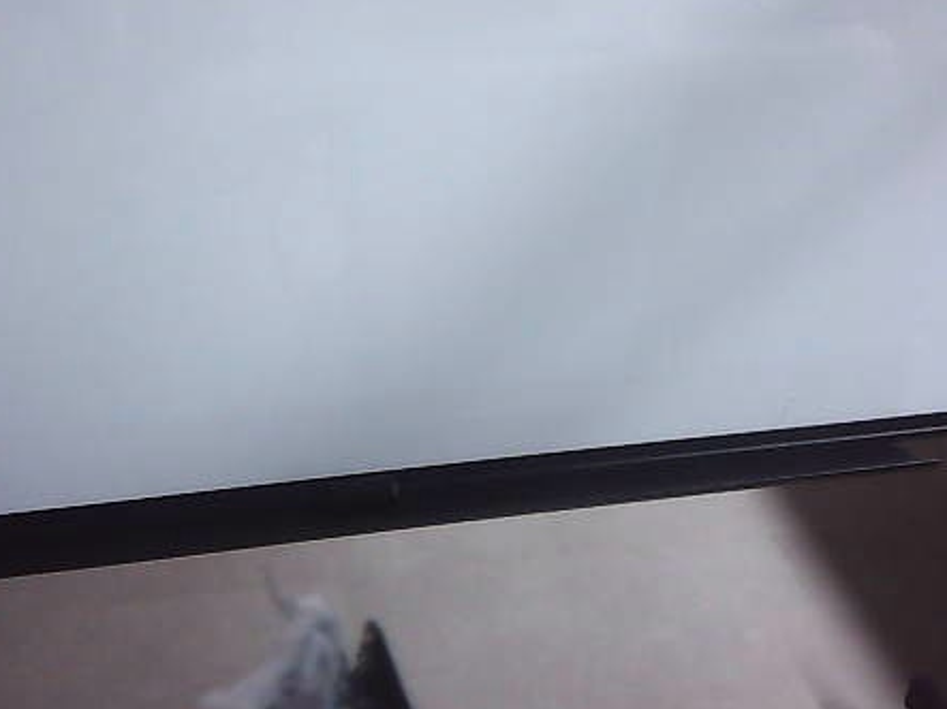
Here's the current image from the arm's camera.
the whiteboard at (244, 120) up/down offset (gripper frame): Down: 5.3 centimetres
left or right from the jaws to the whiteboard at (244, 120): Left
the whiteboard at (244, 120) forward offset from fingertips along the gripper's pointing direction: 29.5 centimetres
